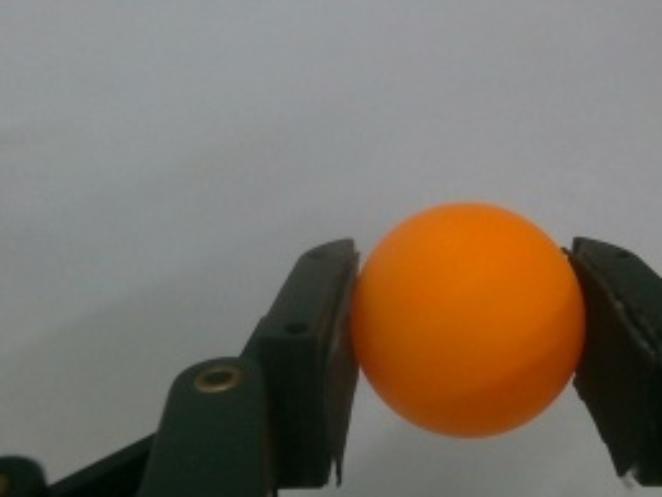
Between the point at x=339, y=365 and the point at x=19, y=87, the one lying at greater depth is the point at x=19, y=87.
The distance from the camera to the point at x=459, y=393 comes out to 7.8cm.
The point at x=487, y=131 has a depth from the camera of 23.9cm.
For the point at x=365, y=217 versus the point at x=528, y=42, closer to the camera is the point at x=365, y=217.
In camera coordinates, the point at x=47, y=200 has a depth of 20.1cm.
